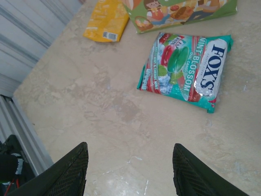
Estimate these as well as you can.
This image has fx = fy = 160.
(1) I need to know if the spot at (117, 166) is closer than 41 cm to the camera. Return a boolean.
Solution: true
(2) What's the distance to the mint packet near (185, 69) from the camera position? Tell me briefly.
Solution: Its depth is about 27.2 cm.
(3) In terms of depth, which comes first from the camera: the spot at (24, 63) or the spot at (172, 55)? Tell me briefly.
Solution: The closer one is the spot at (172, 55).
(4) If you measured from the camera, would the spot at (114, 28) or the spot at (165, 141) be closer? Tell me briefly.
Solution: Looks like the spot at (165, 141).
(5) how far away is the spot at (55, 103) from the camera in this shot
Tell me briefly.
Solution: 43.5 cm, roughly.
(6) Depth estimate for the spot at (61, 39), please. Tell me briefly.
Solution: Its depth is about 54.5 cm.
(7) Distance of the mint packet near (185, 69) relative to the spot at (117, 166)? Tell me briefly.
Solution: I'd say 21.1 cm.
